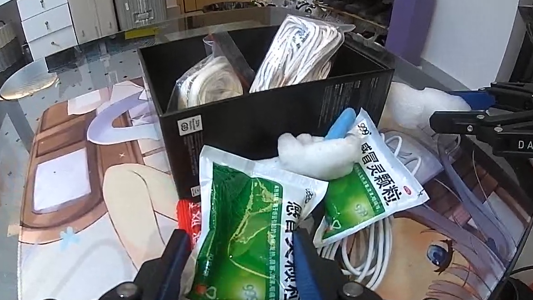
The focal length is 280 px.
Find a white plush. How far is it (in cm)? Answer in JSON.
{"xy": [309, 155], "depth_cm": 14.7}
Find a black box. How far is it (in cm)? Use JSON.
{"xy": [246, 125], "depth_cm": 16.3}
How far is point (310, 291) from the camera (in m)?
0.085
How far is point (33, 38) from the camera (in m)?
1.319
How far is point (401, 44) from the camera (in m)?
1.234
